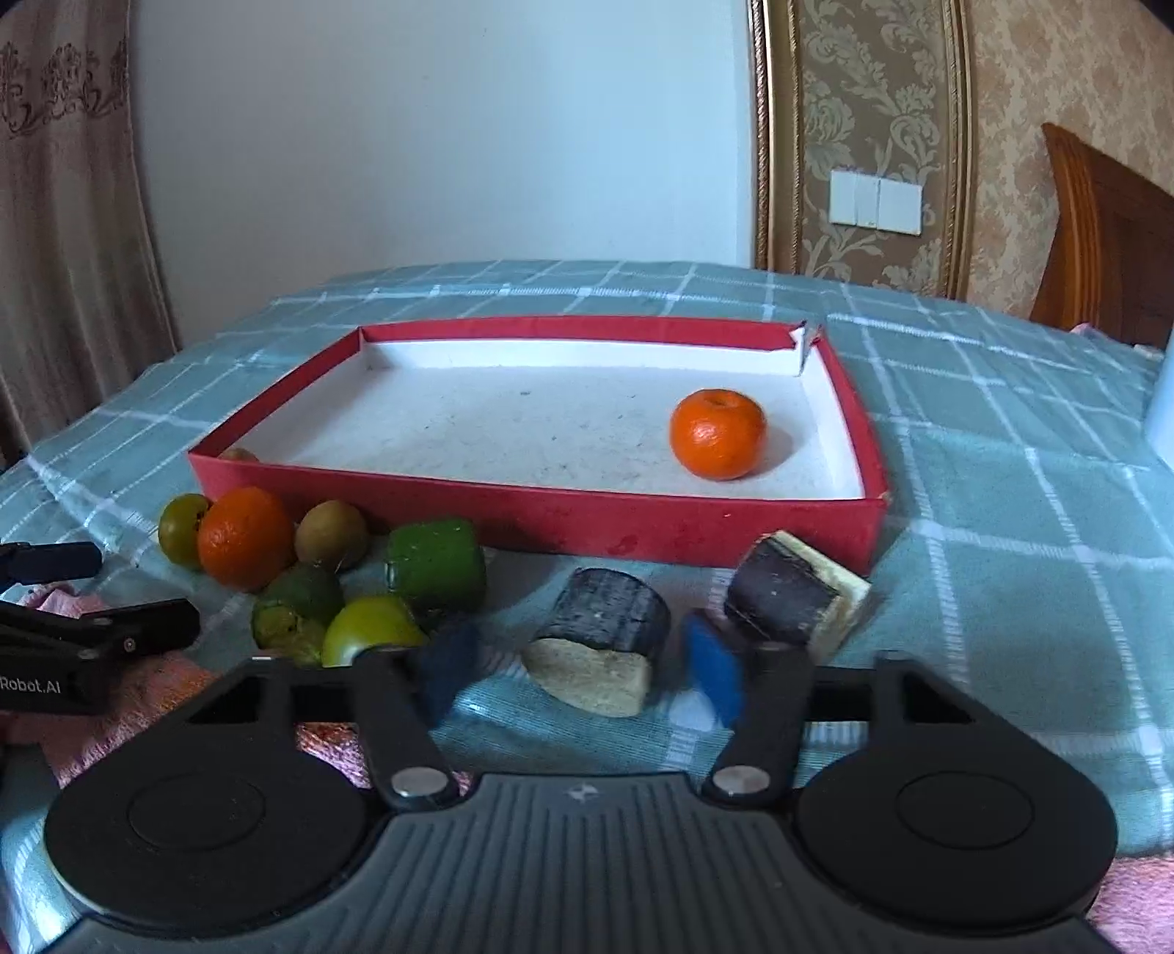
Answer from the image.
For someone facing the lens head-on, which arm, right or left, would have to reach across their body to touch the light switch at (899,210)? right
If you spun the picture half a turn, which of the light switch or the small orange at (715,428) would sit lower in the frame? the light switch
Suppose the light switch slid a tiny bit right within the picture. Would its on-screen distance from the small orange at (715,428) grow? yes
